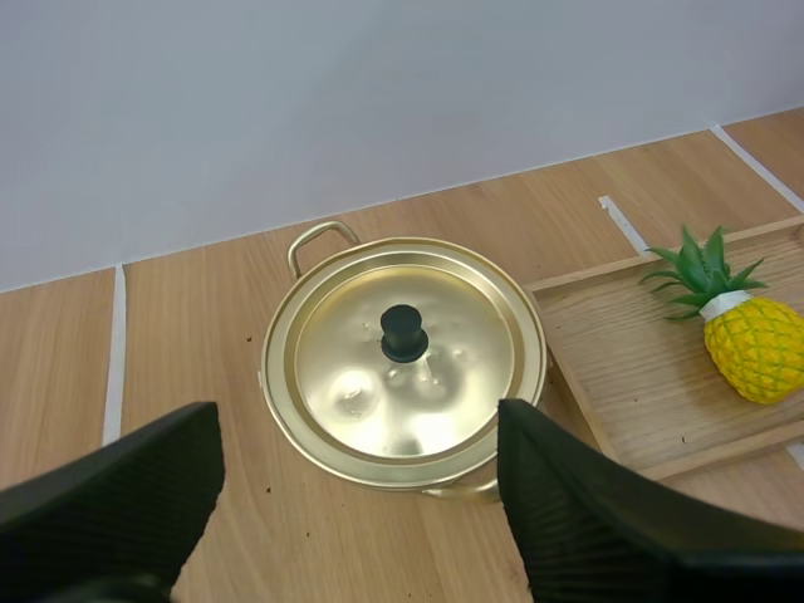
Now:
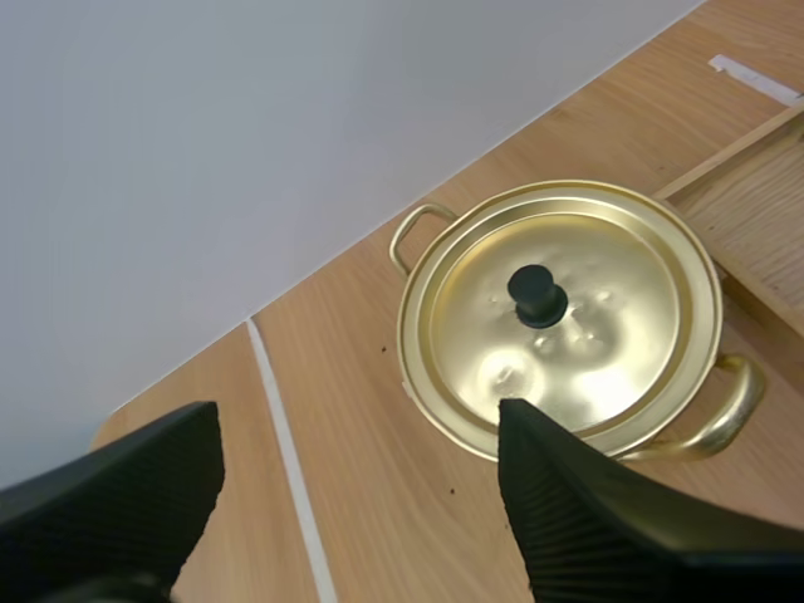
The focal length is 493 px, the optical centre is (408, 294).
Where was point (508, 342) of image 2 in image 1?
[365, 365]
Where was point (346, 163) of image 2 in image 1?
[276, 157]
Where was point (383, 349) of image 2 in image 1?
[249, 339]
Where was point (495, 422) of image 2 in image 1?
[330, 432]
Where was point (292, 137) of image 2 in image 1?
[234, 112]
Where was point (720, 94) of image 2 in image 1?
[598, 226]
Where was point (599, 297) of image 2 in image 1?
[454, 352]
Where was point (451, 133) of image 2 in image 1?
[381, 169]
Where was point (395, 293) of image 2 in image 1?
[278, 291]
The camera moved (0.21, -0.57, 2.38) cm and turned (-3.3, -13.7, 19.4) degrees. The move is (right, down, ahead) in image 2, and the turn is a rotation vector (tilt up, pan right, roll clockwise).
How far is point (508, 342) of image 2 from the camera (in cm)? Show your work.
Match in image 1: (365, 365)
Lens distortion: small
With the camera's turn undone = (365, 365) rotated by (3.3, 13.7, -19.4) degrees = (503, 328)
Shift in y = 328 - 342 = -14 px
Pixels from centre = 328 - 294 = 34 px
Depth = (focal length * move down - pixels from centre * move ahead) / shift = (493 * (-0.57) - 34 * 2.38) / (-14) = (-281.01 - 80.92) / (-14) = -361.93 / (-14) = 25.9 cm
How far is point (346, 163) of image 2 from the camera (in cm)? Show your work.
Match in image 1: (276, 157)
Lens distortion: small
With the camera's turn undone = (276, 157) rotated by (3.3, 13.7, -19.4) degrees = (353, 164)
Shift in x = 353 - 346 = 7 px, too small to triangulate
Depth ~ 39.2 cm
